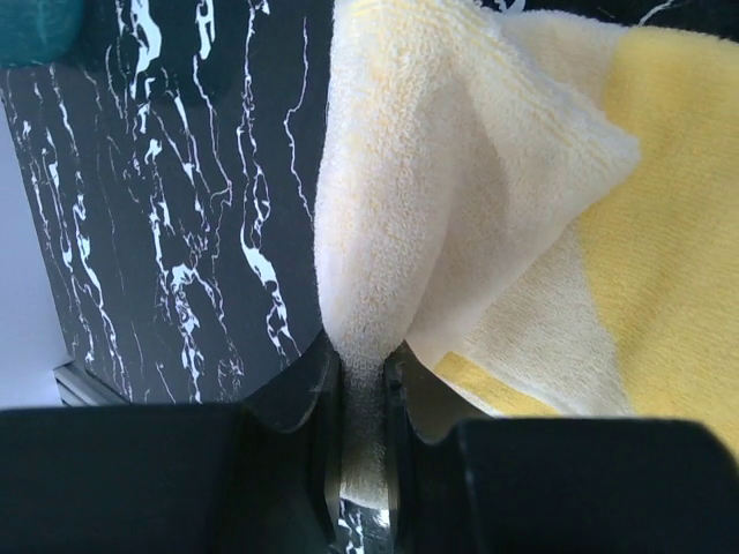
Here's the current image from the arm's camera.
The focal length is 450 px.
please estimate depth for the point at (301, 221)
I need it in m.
Somewhere near 0.210 m.
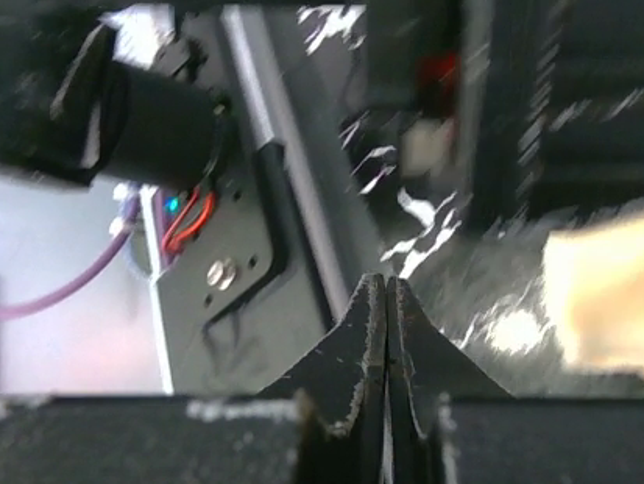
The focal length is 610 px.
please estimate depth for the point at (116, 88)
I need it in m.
Somewhere near 0.299 m.
